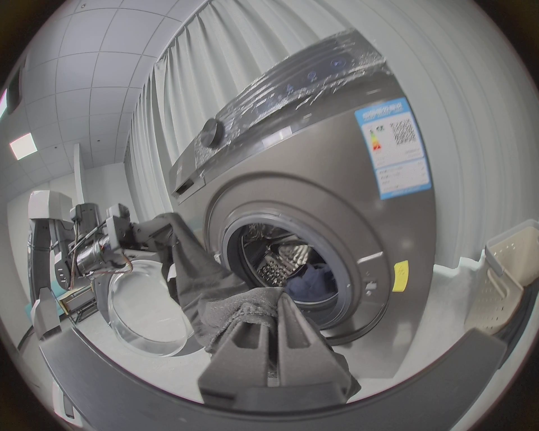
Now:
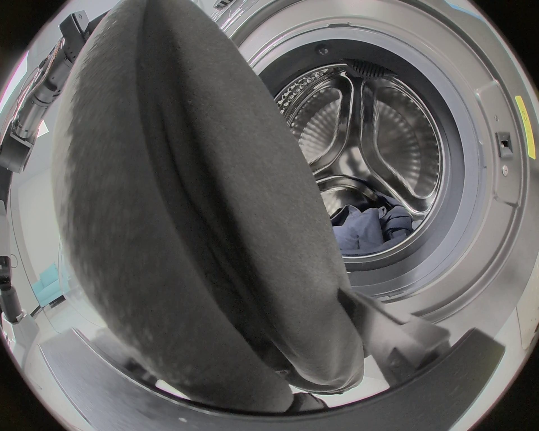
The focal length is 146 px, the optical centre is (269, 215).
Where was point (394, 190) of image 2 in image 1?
hidden
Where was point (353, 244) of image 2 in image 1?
[305, 293]
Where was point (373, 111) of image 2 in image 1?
hidden
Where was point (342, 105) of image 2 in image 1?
hidden
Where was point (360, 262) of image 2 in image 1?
[307, 307]
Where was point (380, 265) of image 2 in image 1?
[316, 310]
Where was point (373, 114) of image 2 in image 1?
hidden
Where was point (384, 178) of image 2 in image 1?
hidden
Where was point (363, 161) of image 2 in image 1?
hidden
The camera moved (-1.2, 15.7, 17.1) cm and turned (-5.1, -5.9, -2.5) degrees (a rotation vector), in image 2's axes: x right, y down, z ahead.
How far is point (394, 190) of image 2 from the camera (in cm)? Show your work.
In image 1: hidden, so can't triangulate
Depth ≈ 30.1 cm
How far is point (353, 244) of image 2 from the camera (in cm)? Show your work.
In image 1: (305, 293)
Lens distortion: too large to triangulate
Depth ≈ 24.6 cm
